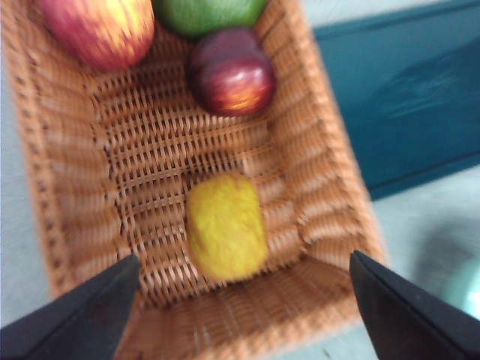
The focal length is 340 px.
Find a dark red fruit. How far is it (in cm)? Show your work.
Position in the image: (231, 71)
Endpoints: (215, 32), (243, 115)
Span in the image = √((243 - 215)² + (115 - 32)²) = 88 px
Physical span ≈ 5.9 cm
Distance = focal length · physical span / span in the image = 340 · 5.9 / 88 = 22.8 cm
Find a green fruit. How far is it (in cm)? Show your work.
Position in the image: (206, 11)
Endpoints: (160, 19), (257, 19)
Span in the image = 257 - 160 = 97 px
Physical span ≈ 7.3 cm
Distance = focal length · physical span / span in the image = 340 · 7.3 / 97 = 25.6 cm
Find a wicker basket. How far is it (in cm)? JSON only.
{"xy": [300, 187], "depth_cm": 26.0}
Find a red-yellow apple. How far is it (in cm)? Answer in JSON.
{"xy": [97, 26], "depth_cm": 21.3}
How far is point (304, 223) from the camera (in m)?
0.264
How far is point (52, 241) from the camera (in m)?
0.193
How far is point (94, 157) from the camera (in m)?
0.247
